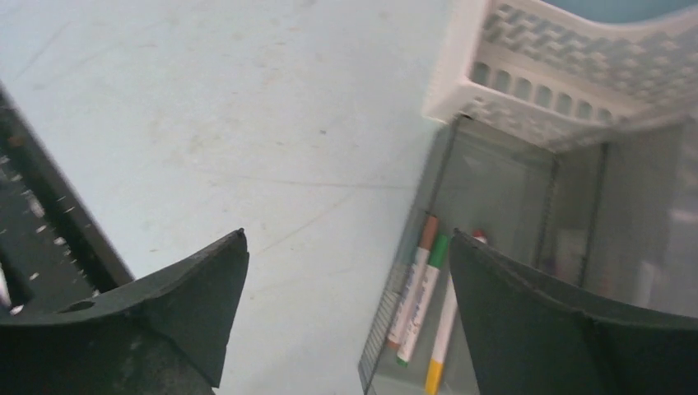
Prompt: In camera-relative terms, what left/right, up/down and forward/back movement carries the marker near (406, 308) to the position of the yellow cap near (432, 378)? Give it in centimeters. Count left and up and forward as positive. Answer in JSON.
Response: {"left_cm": -2.5, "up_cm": -6.6, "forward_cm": 0.3}

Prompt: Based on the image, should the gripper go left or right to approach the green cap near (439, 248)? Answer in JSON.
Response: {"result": "right"}

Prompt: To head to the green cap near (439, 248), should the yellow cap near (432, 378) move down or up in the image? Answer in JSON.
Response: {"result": "up"}

